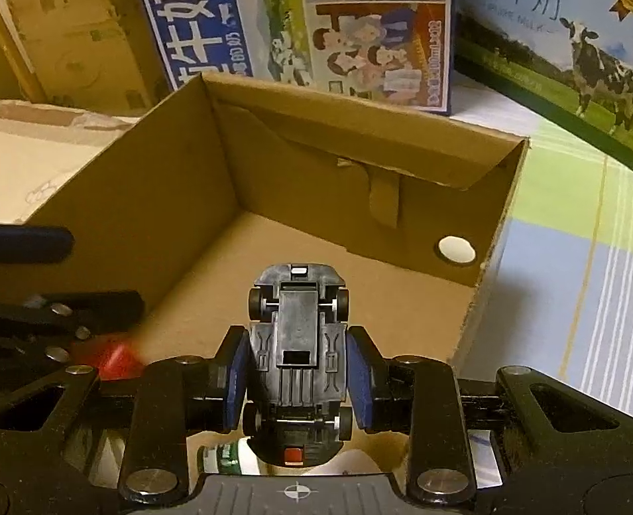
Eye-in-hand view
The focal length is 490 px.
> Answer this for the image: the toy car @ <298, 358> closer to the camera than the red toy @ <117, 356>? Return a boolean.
true
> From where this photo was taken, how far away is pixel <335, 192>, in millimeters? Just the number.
317
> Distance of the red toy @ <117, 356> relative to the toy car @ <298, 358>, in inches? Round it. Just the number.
8
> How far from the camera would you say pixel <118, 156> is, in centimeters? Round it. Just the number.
27
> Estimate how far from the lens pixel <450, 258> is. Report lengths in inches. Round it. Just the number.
12
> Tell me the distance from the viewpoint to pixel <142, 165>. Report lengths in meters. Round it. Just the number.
0.29
